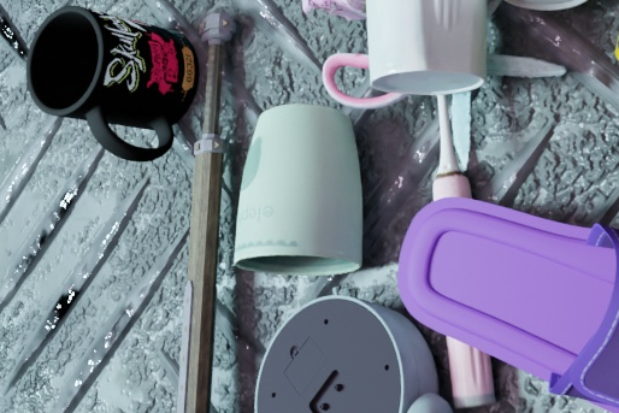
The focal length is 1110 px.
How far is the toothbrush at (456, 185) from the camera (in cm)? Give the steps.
Opposite edges: (436, 97), (474, 406)
Actual size parallel to the image plane ≈ 20.0 cm
Size in the image = √((474 - 436)² + (406 - 97)²) = 311 px
Depth = focal length · actual size / size in the image = 1110 · 20.0 / 311 = 71.4 cm
